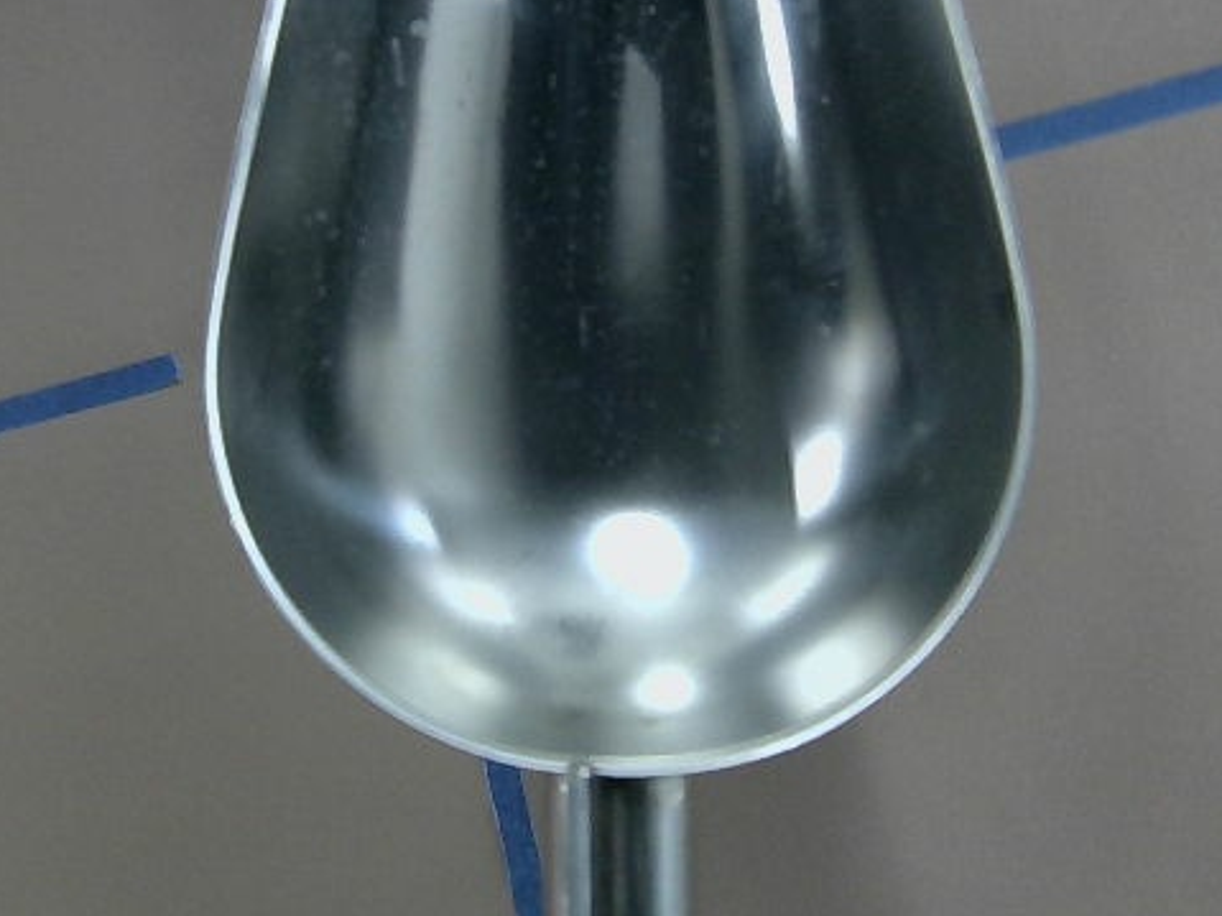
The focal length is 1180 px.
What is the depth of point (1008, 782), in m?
0.31
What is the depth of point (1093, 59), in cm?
31.6
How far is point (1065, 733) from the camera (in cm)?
30.5
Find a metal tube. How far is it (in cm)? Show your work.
Location: (621, 827)
Edges: (559, 885), (687, 885)
Size in the image = 687 - 559 = 128 px
Physical size: about 1.4 cm
Distance = focal length * physical size / size in the image = 1180 * 1.4 / 128 = 12.9 cm
